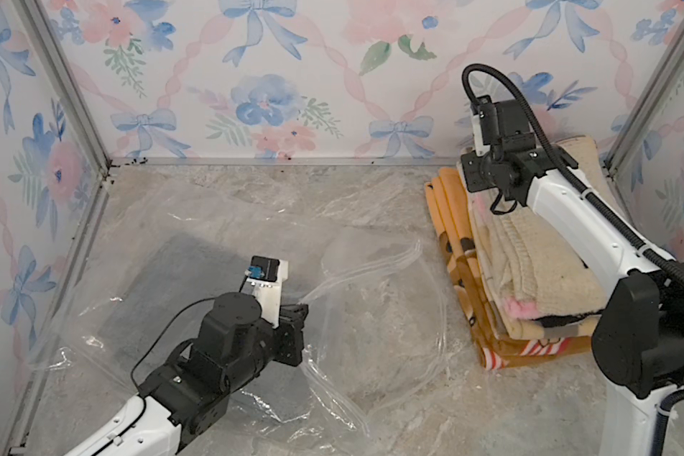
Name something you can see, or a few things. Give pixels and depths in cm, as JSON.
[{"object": "clear plastic vacuum bag", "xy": [378, 313], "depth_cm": 99.5}, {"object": "grey fleece blanket", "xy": [164, 277], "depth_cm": 98.9}]
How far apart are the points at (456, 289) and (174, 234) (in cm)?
56.5
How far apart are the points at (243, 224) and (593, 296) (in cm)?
67.2
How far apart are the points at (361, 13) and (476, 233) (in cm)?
46.9
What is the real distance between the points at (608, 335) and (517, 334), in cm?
31.5
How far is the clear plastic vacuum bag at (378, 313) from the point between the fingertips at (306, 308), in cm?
22.5
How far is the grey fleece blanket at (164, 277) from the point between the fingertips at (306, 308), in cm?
32.2
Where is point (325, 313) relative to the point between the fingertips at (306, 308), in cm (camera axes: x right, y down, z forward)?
2.9, 1.8, 5.9
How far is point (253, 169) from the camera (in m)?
1.226
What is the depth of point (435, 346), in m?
0.944
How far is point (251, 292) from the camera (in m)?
0.710
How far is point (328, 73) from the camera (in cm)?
110.0
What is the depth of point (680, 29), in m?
1.008
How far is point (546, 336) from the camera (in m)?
0.874
